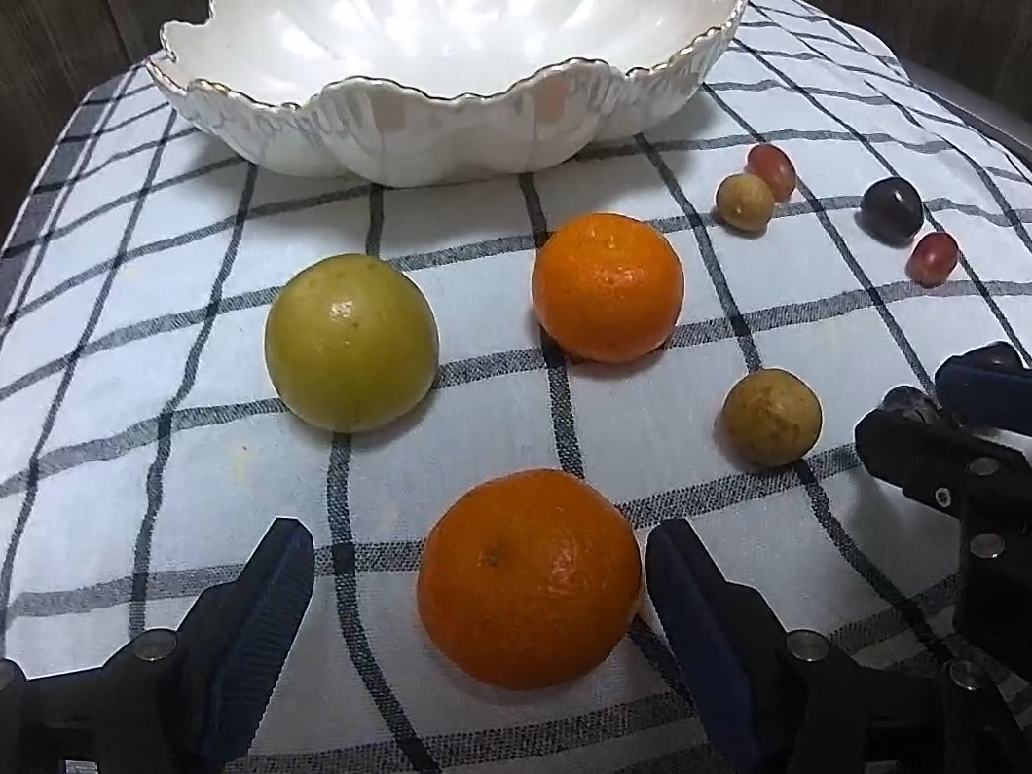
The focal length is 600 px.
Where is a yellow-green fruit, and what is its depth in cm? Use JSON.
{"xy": [351, 332], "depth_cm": 14.4}
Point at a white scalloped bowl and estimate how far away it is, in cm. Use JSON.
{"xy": [476, 51], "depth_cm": 31.0}
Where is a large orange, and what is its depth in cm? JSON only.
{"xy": [531, 565], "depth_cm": 10.4}
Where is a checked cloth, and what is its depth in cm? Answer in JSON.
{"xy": [114, 447], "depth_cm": 17.1}
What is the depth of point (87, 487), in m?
0.163
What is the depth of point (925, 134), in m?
0.238
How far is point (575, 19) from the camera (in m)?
0.316
